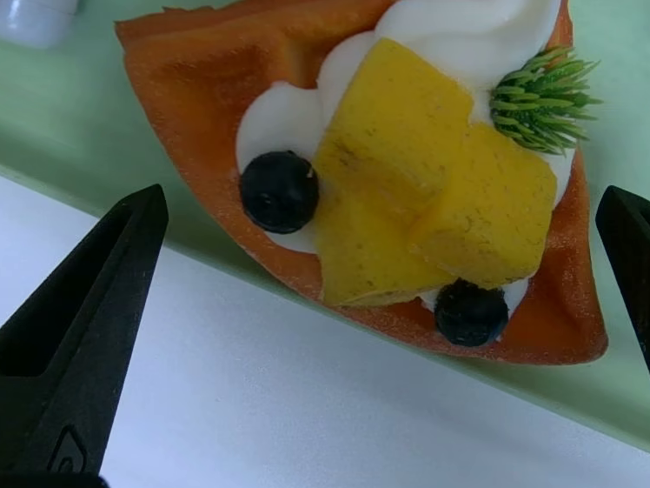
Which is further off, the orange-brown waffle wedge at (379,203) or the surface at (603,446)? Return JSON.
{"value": "surface at (603,446)"}
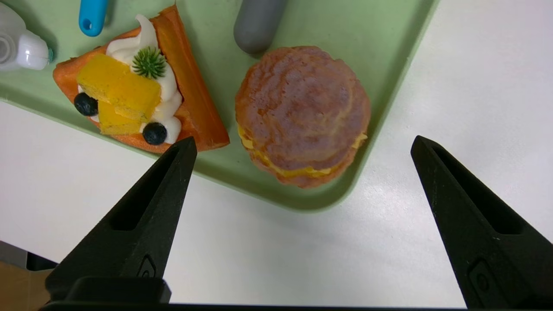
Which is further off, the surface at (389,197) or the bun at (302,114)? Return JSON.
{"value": "surface at (389,197)"}
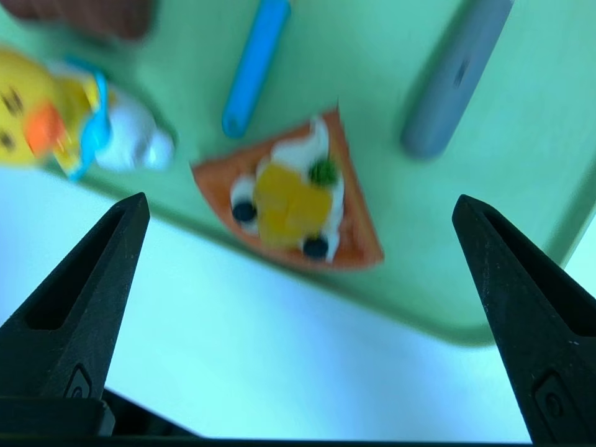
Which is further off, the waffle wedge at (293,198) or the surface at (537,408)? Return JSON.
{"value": "waffle wedge at (293,198)"}
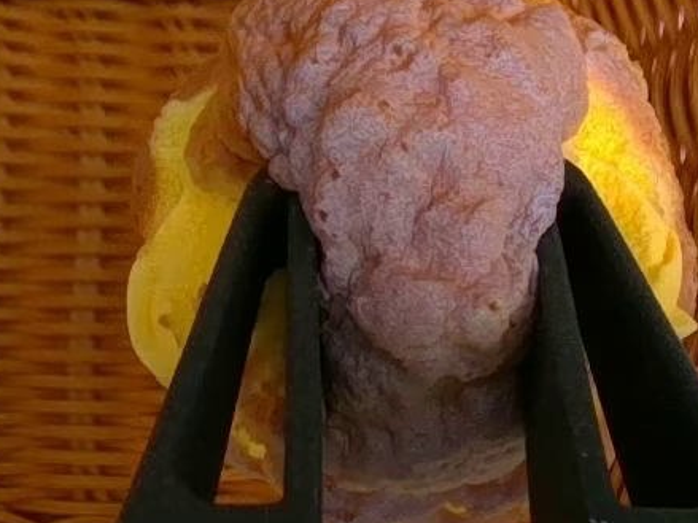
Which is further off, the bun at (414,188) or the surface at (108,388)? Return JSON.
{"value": "surface at (108,388)"}
